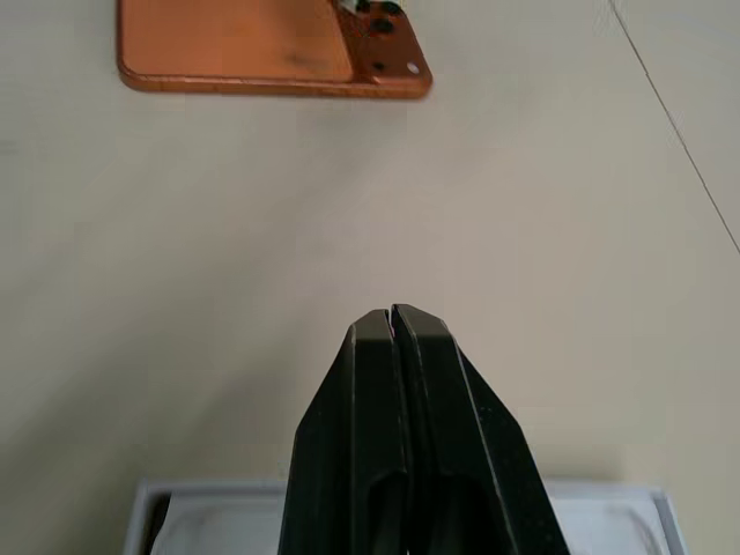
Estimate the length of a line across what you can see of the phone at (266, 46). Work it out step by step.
True span ≈ 16.2 cm
Opposite edges: (118, 43), (420, 50)
Span in the image = sqrt((420 - 118)^2 + (50 - 43)^2) = 302 px
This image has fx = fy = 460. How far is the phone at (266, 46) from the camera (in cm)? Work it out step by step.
Depth = focal length * true span / span in the image = 460 * 16.2 / 302 = 24.7 cm
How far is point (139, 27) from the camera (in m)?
0.227
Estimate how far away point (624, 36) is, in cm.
36.0
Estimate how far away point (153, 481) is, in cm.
14.6
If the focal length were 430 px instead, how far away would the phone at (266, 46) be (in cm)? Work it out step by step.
Depth = focal length * true span / span in the image = 430 * 16.2 / 302 = 23.1 cm
